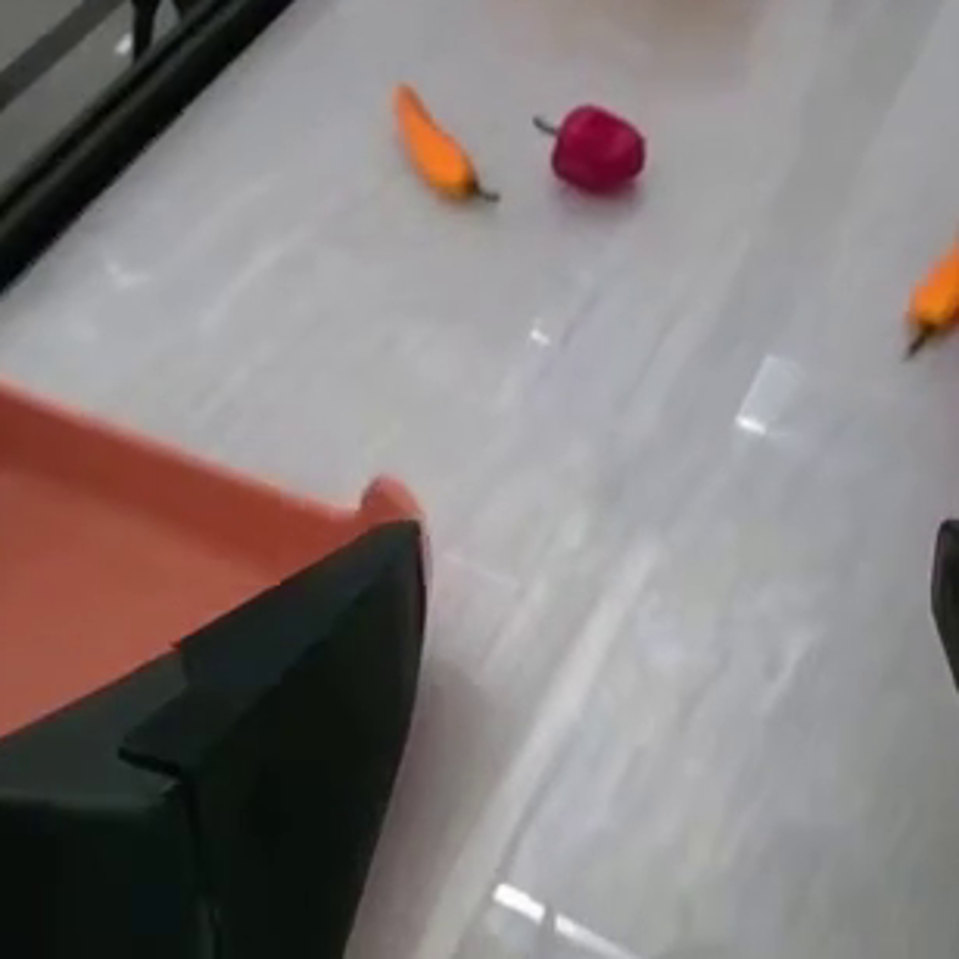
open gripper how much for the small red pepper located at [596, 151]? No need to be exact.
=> 0.03m
